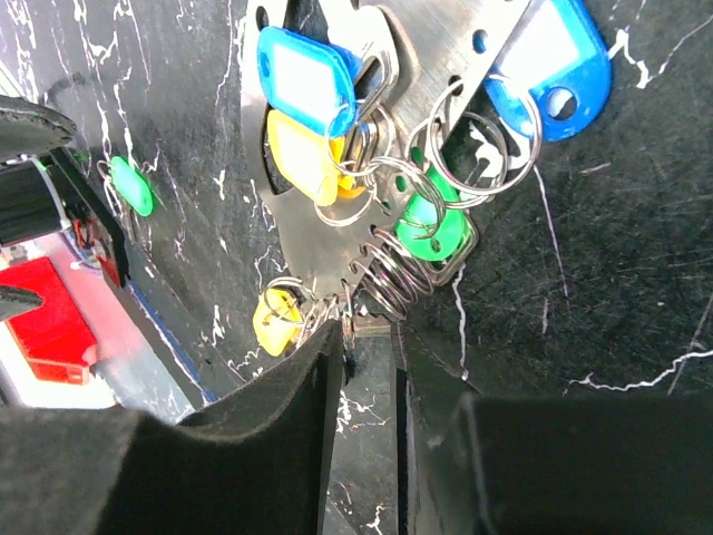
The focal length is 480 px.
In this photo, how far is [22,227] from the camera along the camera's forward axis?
40.1 centimetres

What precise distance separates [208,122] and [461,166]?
0.12 meters

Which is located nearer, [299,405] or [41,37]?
[299,405]

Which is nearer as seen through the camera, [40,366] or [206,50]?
[206,50]

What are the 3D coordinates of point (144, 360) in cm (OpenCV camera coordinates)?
(-21.0, 9.2, 49.2)

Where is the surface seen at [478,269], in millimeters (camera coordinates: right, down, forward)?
(32, 0, 123)

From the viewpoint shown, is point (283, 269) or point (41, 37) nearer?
point (283, 269)

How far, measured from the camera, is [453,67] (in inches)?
3.75

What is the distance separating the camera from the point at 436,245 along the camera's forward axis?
126 mm

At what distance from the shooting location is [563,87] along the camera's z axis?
0.09 meters

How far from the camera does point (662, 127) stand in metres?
0.08

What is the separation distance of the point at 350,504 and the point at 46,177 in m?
0.35

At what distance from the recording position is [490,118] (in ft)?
0.34

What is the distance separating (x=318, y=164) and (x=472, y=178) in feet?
0.15

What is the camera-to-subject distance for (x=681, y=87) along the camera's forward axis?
0.08 m

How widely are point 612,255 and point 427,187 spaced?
1.73 inches

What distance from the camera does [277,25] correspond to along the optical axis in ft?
0.46

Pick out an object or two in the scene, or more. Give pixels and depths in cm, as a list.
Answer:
- green-tagged key (433, 229): 12.3 cm
- darker blue key (555, 67): 8.6 cm
